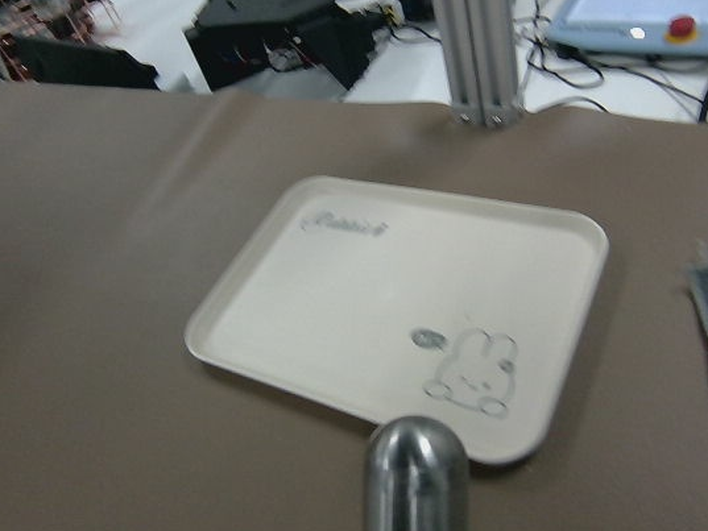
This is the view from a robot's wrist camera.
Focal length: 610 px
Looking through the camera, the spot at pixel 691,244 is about 46 cm away.
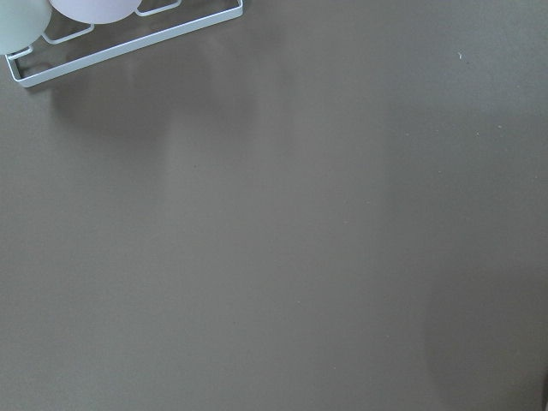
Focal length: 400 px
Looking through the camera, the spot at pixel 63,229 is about 37 cm away.
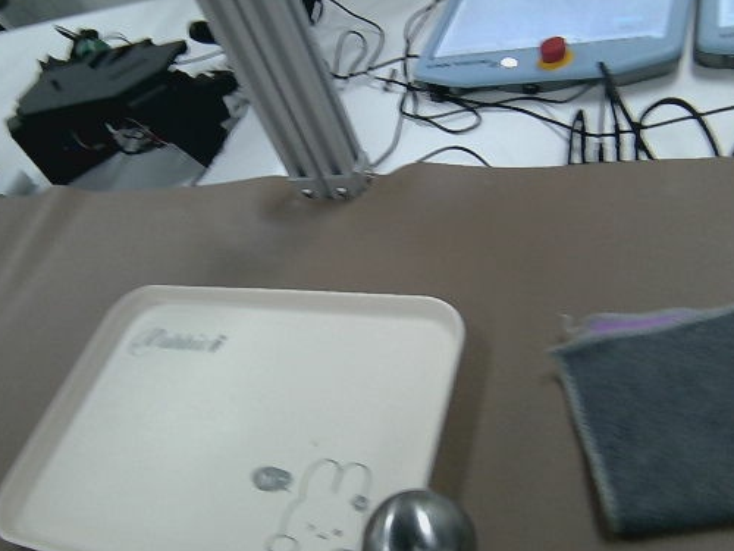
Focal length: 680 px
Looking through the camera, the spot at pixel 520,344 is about 43 cm away.
